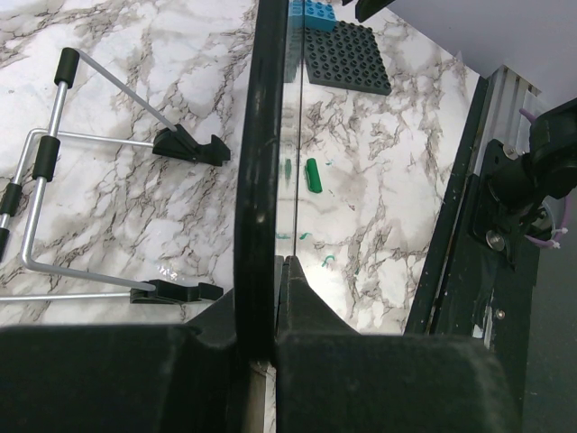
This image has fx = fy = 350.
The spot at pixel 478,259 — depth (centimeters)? Approximately 44.9 cm.
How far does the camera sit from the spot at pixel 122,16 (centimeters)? 40.8 cm from the camera.
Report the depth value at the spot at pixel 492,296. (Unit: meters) Depth: 0.432 m.
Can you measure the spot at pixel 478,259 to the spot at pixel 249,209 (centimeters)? Just about 45.7 cm.
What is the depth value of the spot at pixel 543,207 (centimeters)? 53.3 cm or so.
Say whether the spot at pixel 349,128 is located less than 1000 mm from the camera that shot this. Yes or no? Yes.
